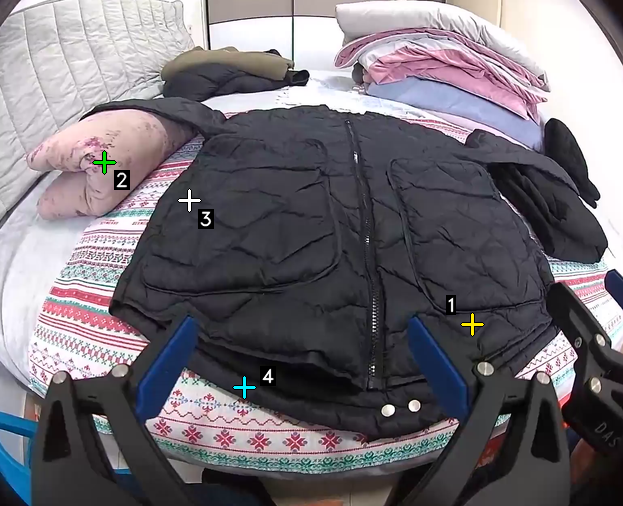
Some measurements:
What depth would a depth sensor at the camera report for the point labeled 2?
About 28.2 cm.
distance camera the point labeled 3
About 31.6 cm.
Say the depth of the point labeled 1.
About 21.8 cm.
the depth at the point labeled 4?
About 17.9 cm.
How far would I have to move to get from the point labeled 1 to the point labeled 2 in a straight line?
About 56.0 cm.
